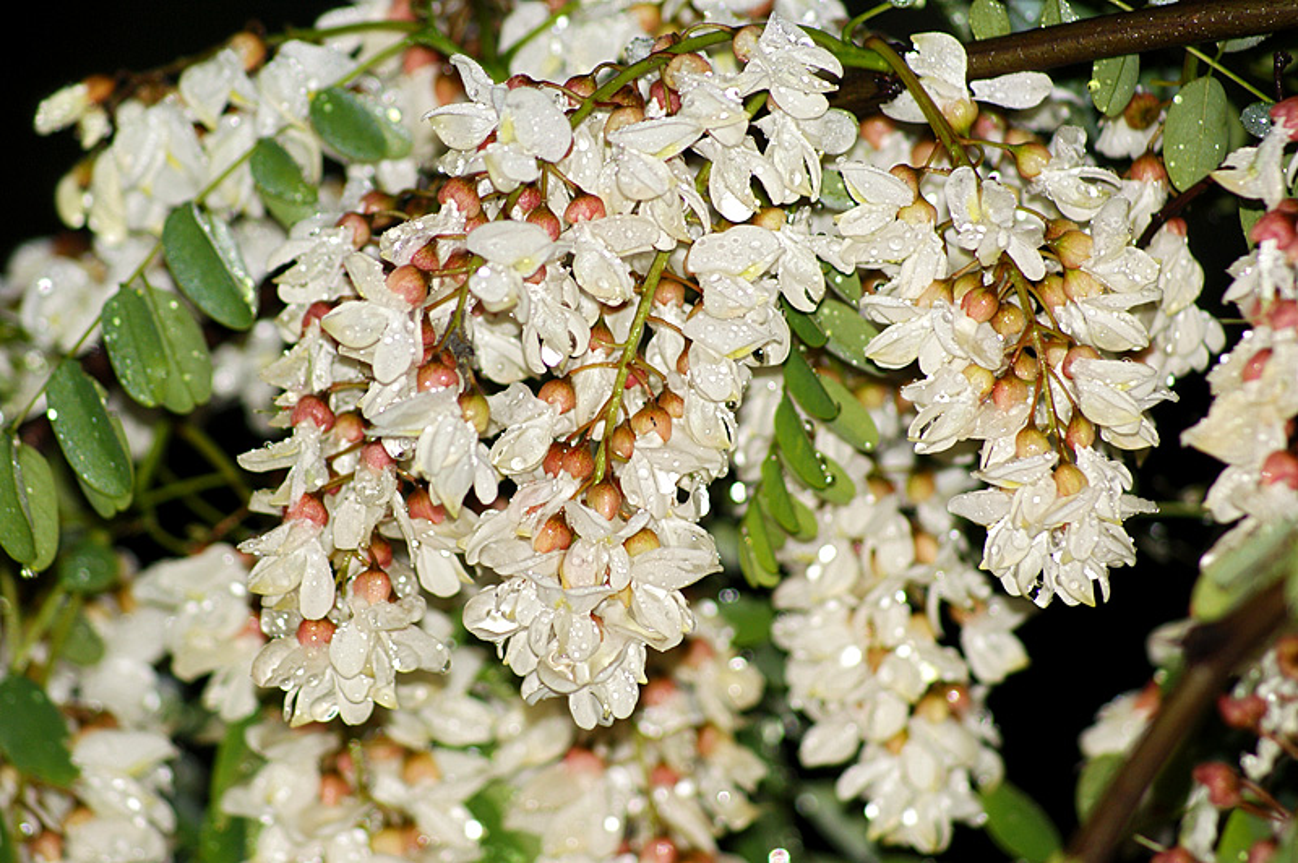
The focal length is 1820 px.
Query: How far does the green stem seen at (628, 359) sit from the small green leaflet seen at (86, 430), in millimeters?
Result: 123
Query: Camera-to-small green leaflet seen at (86, 430) range, in millimeters?
Result: 360
Query: Depth estimate for the white flower seen at (951, 80), please. (in millimeters)
Result: 318
Query: which one closer to camera, point (227, 635) or point (1282, 339)?
Result: point (1282, 339)
Query: distance from camera to point (557, 565), in millimeters?
Result: 298
Query: Depth check: is point (38, 641) in front of the green stem seen at (628, 359) from the camera's point of view? True or false?
Result: False
Query: Distance of the white flower seen at (951, 80) relative to point (227, 635), in millimeters?
Result: 194
